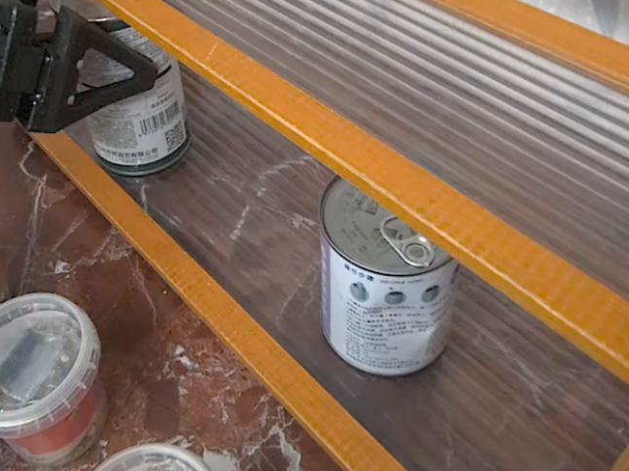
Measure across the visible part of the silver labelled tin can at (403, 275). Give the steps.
True size ~ 6.4 cm
Endpoints: (322, 276), (456, 275)
Size in pixels = sqrt((456 - 322)**2 + (276 - 275)**2) = 134 px
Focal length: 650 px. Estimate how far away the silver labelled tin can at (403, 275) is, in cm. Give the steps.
Distance from the camera = focal length * true size / size in pixels = 650 * 6.4 / 134 = 31.0 cm
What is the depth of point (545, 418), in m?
0.35
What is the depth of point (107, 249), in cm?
45.3
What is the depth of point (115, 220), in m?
0.44
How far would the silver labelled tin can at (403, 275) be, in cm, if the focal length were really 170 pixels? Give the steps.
Distance from the camera = focal length * true size / size in pixels = 170 * 6.4 / 134 = 8.1 cm
